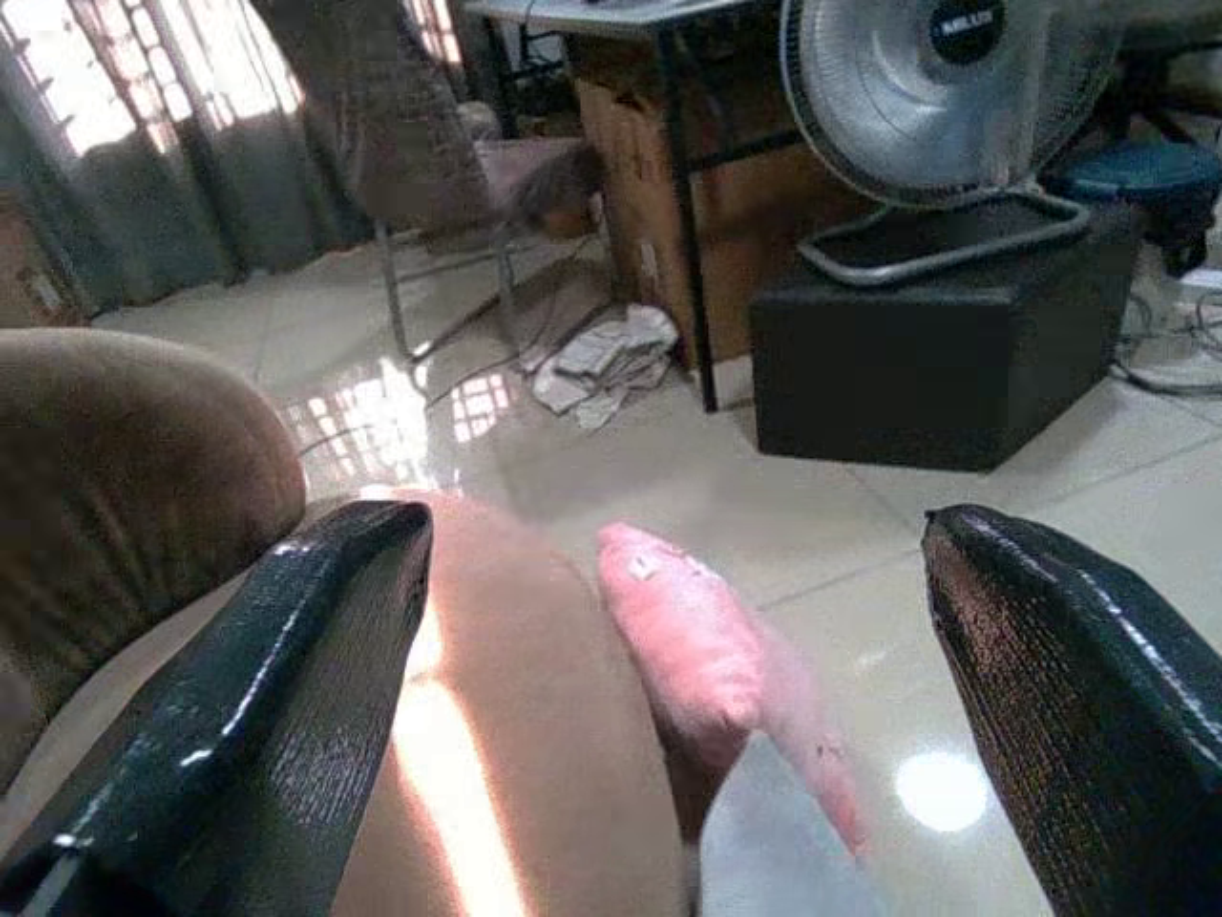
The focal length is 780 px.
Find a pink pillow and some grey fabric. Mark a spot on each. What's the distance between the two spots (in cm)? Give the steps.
Pink pillow: pixel (722, 677), depth ~ 59.4 cm
Grey fabric: pixel (774, 858), depth ~ 46.6 cm
Offset across the image ~ 7.4 cm
Depth offset = 59.4 - 46.6 = 12.8 cm
Distance = sqrt(offset across the image**2 + depth offset**2) = sqrt(7.4**2 + 12.8**2) = 14.8 cm
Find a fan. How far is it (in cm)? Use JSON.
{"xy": [936, 104], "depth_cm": 103.3}
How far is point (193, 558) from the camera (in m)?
0.73
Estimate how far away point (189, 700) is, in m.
0.06
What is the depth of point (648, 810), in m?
0.51
